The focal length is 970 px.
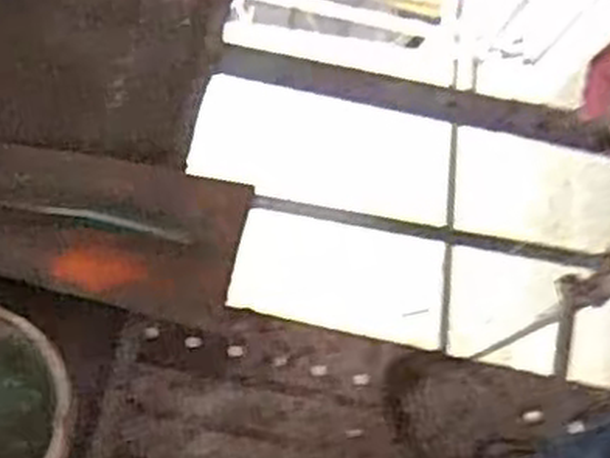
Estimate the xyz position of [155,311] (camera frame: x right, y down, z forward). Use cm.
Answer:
(-15.6, 8.7, 101.0)

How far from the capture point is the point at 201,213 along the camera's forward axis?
39.64 inches

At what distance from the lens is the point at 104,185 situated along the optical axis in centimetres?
102.0

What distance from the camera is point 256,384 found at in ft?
3.724

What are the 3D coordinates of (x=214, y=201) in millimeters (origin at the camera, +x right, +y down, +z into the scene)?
(-95, -29, 1017)

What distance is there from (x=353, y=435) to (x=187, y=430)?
0.189 meters

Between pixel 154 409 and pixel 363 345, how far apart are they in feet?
0.864

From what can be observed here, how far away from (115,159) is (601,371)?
6.892 feet

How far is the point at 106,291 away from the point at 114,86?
0.281m

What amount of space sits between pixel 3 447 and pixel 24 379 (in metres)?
0.070

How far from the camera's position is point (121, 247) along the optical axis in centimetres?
98.8

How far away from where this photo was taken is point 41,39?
114.0 centimetres

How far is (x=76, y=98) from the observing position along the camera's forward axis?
113.7cm

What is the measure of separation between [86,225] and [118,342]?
7.29 inches

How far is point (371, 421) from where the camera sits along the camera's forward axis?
45.07 inches

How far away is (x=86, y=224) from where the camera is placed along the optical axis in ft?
3.215

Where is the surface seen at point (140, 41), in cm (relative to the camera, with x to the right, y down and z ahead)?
(-19.8, -22.8, 115.9)

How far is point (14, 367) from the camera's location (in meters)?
0.945
